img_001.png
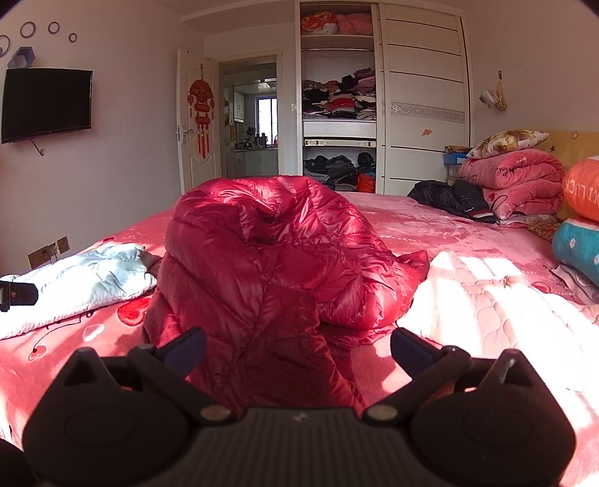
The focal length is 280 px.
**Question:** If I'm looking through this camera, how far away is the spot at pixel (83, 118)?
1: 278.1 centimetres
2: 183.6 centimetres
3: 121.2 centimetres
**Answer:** 3: 121.2 centimetres

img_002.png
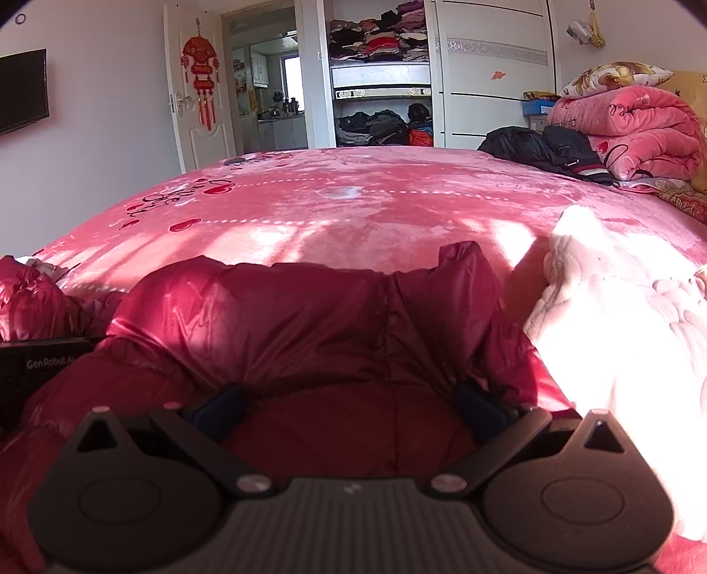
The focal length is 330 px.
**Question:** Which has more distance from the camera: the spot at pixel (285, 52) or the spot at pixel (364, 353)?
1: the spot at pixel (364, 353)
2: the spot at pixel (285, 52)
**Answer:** 2: the spot at pixel (285, 52)

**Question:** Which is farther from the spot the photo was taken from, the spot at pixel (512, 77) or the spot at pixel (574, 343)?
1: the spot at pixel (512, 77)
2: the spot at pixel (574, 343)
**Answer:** 1: the spot at pixel (512, 77)

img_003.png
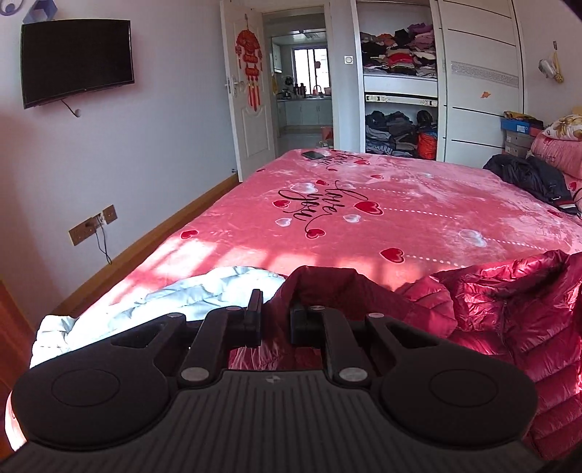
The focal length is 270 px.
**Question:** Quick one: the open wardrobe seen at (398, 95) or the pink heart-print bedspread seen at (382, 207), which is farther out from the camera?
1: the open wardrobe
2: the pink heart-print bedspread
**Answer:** 1: the open wardrobe

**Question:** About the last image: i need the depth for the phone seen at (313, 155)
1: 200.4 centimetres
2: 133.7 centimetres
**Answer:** 2: 133.7 centimetres

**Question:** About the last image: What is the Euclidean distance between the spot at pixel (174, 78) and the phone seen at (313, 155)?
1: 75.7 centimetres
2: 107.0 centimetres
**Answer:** 2: 107.0 centimetres

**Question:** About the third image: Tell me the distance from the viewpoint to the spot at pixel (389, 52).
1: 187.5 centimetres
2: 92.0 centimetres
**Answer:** 1: 187.5 centimetres

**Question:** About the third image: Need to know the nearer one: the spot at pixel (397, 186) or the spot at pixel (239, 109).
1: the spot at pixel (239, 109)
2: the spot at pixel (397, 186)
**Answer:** 2: the spot at pixel (397, 186)

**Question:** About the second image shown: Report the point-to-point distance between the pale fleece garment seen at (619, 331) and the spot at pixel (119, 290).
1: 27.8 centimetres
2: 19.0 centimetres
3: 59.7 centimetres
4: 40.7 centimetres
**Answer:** 4: 40.7 centimetres

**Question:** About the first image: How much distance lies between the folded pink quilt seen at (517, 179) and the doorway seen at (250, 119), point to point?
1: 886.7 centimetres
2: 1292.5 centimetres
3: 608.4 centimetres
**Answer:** 3: 608.4 centimetres

